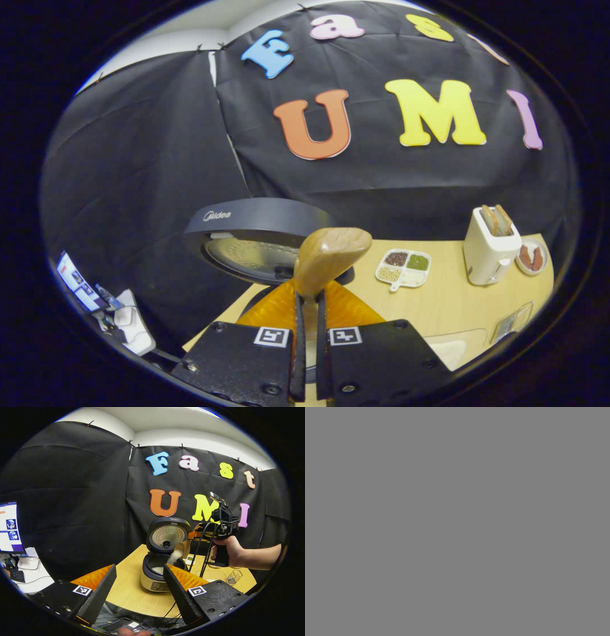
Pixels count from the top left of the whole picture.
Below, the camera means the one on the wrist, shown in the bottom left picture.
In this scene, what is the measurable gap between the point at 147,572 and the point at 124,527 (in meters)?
0.754

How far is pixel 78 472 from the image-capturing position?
49.1cm

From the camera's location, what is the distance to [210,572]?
555 mm

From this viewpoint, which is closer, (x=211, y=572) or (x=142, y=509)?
(x=211, y=572)

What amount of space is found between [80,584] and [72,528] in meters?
0.705

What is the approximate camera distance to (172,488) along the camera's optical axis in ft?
3.146

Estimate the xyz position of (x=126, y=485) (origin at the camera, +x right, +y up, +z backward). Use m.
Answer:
(-0.264, 0.430, -0.974)

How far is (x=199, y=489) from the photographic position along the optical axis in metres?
0.900

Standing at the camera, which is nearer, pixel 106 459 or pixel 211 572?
pixel 211 572

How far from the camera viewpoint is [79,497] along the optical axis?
568 mm

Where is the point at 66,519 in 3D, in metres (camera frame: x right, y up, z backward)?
(-0.587, 0.017, -0.509)

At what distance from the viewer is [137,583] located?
421 mm

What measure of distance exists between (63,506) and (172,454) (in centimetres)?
118.3

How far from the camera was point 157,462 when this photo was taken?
0.930 metres

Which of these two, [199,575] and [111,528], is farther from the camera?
[111,528]

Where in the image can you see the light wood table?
(131, 594)

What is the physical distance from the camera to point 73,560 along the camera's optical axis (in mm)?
569

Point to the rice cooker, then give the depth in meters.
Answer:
(158, 575), 0.353 meters

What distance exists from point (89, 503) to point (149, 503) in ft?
1.903
